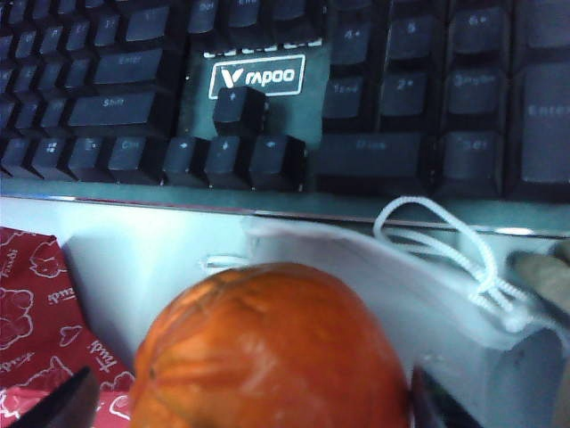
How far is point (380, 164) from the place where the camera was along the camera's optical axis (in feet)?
0.43

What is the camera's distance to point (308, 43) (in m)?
0.17

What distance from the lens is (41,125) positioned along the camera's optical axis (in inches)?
7.93

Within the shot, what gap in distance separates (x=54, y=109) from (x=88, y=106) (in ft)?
0.08

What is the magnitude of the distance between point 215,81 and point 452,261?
0.13m

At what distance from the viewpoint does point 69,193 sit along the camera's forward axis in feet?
0.71

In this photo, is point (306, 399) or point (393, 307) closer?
point (306, 399)

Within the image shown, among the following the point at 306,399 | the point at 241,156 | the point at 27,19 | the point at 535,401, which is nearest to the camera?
the point at 306,399

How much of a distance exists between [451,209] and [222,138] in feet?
0.30

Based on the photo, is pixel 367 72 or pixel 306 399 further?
pixel 367 72

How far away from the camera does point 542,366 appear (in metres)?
0.12

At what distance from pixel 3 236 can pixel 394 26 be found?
0.588ft

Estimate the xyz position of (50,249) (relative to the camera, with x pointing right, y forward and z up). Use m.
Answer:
(-0.112, 0.191, -0.017)

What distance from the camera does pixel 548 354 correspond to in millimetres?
122

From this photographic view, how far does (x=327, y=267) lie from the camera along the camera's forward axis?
155 millimetres

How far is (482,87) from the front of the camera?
0.13 meters

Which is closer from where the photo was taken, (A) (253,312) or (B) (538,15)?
(A) (253,312)

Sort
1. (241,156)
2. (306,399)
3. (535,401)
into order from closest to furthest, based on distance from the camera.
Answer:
(306,399) → (535,401) → (241,156)

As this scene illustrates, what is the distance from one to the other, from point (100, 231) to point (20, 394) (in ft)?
0.31

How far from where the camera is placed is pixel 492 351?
0.13 metres

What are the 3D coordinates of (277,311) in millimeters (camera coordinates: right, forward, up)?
(-3, 86, -21)

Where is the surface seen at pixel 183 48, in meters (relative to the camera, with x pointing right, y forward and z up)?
(-0.049, 0.187, 0.075)
